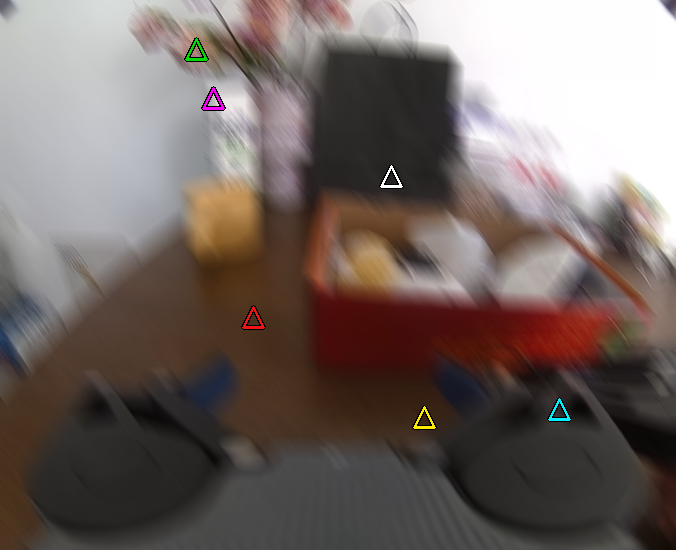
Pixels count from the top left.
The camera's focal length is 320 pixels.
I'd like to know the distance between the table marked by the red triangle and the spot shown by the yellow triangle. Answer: ~17.2 centimeters.
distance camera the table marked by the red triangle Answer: ~28.2 centimeters.
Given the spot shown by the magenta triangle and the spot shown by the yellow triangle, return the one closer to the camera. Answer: The spot shown by the yellow triangle.
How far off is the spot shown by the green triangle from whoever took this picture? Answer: ~36.6 centimeters.
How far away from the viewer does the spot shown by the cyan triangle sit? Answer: ~6.7 centimeters.
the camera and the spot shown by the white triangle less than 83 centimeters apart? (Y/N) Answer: Y.
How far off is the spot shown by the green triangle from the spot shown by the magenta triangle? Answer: ~10.4 centimeters.
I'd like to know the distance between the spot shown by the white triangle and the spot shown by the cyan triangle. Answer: ~54.7 centimeters.
